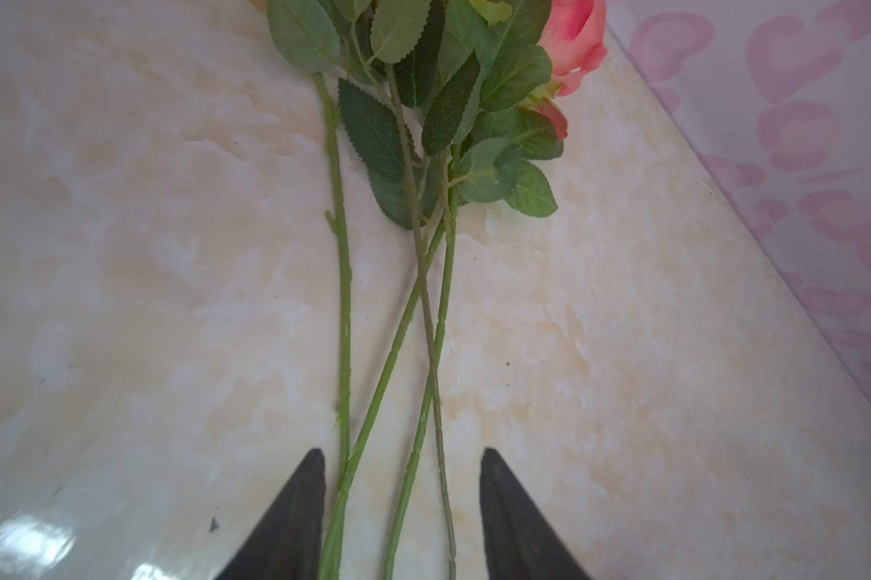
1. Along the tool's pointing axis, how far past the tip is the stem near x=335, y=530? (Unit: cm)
Around 3.9 centimetres.
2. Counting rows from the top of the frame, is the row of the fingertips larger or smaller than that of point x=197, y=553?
Smaller.
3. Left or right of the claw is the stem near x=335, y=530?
Left.
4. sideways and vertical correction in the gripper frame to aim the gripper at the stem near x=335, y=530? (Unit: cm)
Left: 3.0 centimetres; down: 9.7 centimetres.
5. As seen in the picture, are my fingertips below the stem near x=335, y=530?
No.
